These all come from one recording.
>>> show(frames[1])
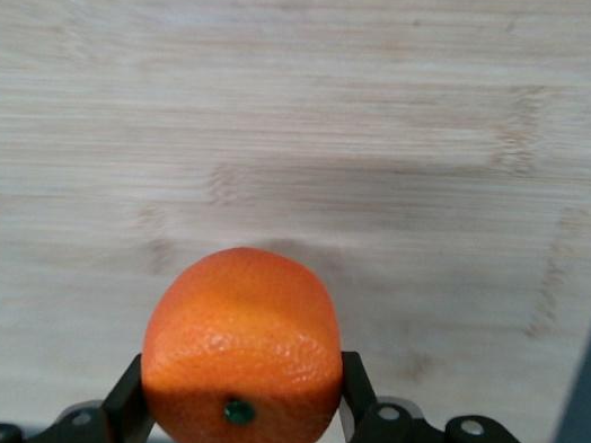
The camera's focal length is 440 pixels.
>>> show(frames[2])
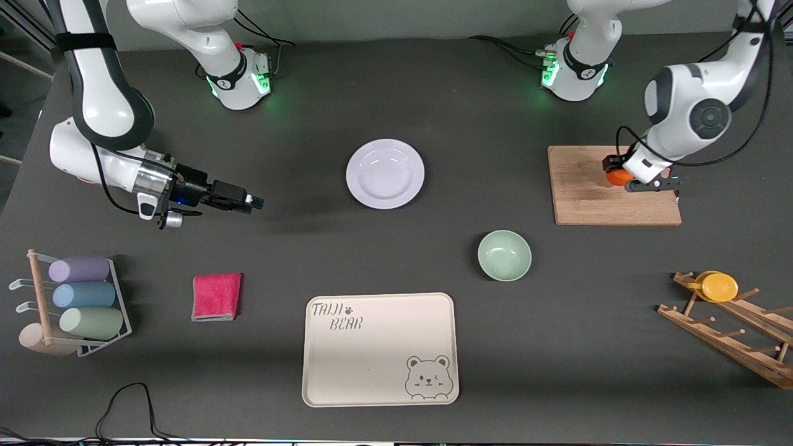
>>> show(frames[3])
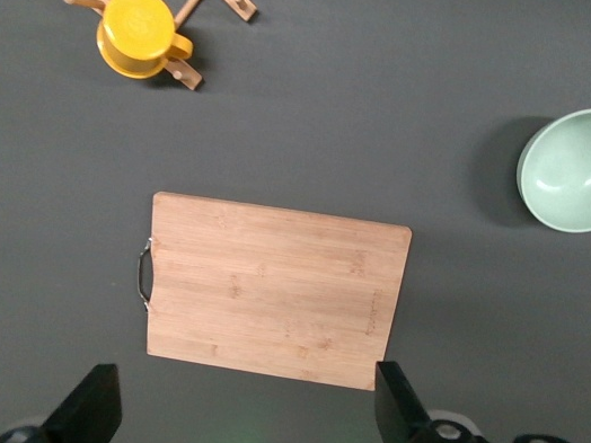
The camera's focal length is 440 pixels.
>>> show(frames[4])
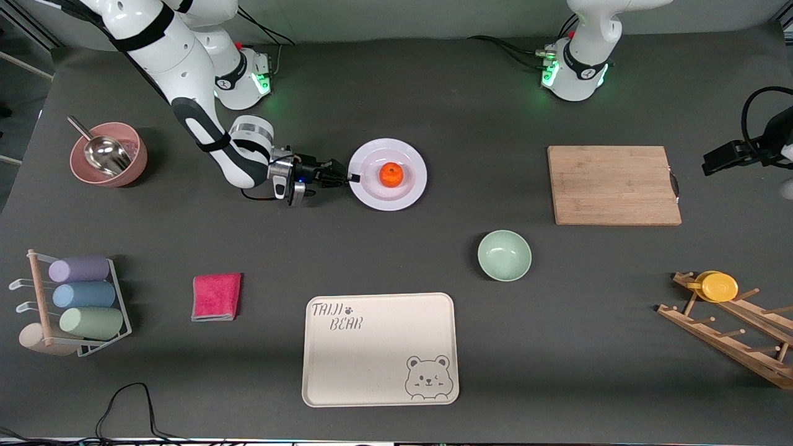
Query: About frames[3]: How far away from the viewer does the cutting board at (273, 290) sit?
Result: Around 57.8 cm
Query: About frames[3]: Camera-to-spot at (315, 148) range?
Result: Around 53.9 cm
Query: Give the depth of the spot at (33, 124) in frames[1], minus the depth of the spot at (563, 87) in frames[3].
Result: -32.7 cm
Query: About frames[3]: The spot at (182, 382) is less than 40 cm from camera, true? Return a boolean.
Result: False
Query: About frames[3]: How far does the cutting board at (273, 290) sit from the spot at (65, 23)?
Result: Around 41.6 cm
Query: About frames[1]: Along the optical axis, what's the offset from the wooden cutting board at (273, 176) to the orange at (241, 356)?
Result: Around -7.3 cm
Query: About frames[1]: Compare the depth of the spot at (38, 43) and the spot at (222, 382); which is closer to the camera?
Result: The spot at (222, 382)
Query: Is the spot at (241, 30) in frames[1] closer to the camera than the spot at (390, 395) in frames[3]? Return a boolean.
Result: False
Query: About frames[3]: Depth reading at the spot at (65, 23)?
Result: Around 51.0 cm
